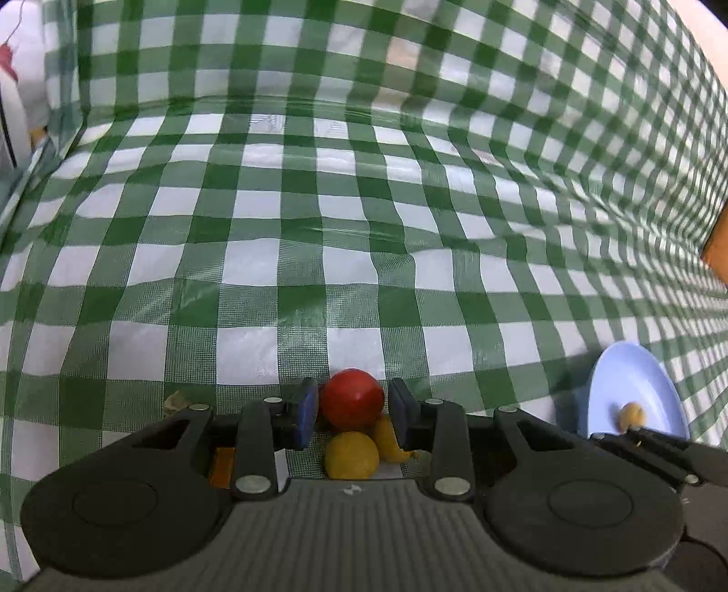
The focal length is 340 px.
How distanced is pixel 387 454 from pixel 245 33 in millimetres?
350

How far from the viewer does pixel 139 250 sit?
6.94 inches

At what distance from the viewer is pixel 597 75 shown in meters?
0.283

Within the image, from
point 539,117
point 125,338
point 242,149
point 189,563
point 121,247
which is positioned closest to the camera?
point 189,563

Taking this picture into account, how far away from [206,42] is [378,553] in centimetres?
36.0

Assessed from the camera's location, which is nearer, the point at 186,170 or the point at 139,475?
the point at 139,475

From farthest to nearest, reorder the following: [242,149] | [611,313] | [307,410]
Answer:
1. [611,313]
2. [242,149]
3. [307,410]

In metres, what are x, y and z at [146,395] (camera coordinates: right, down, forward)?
(-0.102, 0.045, 0.139)

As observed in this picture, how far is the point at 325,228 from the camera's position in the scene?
22.5 centimetres

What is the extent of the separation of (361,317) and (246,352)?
2.74 inches

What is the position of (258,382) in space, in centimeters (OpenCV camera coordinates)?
(-4.9, 4.0, 16.4)

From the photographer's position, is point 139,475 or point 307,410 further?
point 307,410

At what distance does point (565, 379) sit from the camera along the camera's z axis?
0.704 ft

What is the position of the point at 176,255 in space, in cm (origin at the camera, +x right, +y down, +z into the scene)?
(-10.7, -2.9, 18.2)

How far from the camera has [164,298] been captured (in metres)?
0.166

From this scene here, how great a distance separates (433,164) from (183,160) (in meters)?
0.223

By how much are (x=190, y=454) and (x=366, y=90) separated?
345mm

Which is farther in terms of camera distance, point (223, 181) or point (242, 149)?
point (242, 149)

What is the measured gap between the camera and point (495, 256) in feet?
0.845

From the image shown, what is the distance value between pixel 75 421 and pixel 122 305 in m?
0.069

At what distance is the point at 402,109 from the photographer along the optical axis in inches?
12.61

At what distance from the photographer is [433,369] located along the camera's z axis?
0.647 feet

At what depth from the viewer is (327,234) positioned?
8.73 inches
